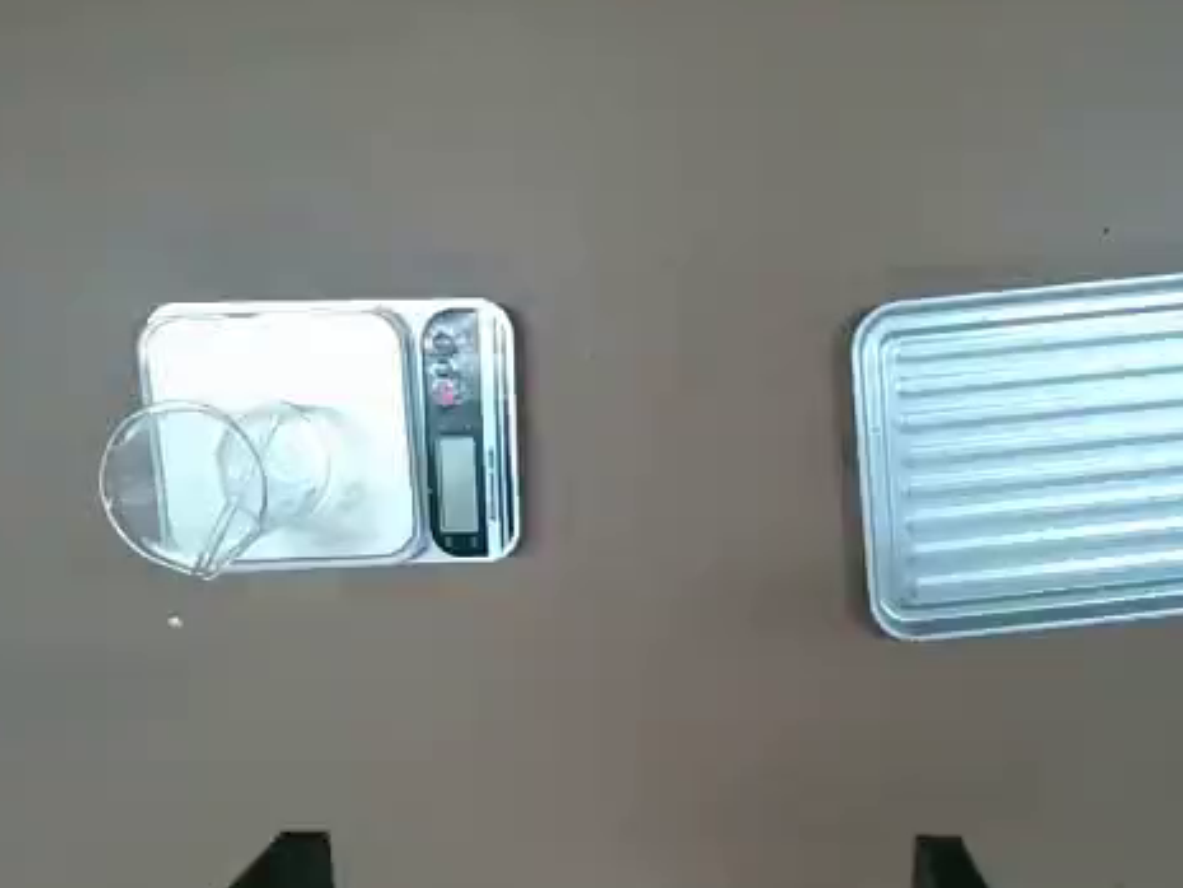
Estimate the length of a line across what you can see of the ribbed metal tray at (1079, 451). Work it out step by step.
Real span ≈ 19.8 cm
Edge pixels: (1069, 285), (1099, 619)
Span in pixels = √((1099 - 1069)² + (619 - 285)²) = 335 px
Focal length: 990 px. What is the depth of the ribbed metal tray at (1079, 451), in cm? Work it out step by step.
Depth = focal length × real span / span in pixels = 990 × 19.8 / 335 = 58.5 cm
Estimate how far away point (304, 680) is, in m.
0.60
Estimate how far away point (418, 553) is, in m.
0.57
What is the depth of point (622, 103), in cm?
54.6
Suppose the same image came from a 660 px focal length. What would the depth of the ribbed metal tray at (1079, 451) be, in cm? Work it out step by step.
Depth = focal length × real span / span in pixels = 660 × 19.8 / 335 = 39.0 cm
